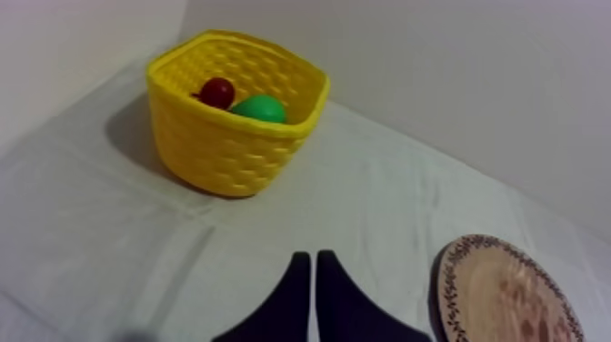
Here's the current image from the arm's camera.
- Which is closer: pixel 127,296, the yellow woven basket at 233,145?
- Pixel 127,296.
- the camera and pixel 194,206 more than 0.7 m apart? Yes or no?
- No.
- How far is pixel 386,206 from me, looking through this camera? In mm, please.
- 455 mm.
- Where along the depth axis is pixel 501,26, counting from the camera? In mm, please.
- 502 mm.
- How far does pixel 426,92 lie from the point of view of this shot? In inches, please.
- 23.7 in.
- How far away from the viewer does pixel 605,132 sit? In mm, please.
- 532 mm.
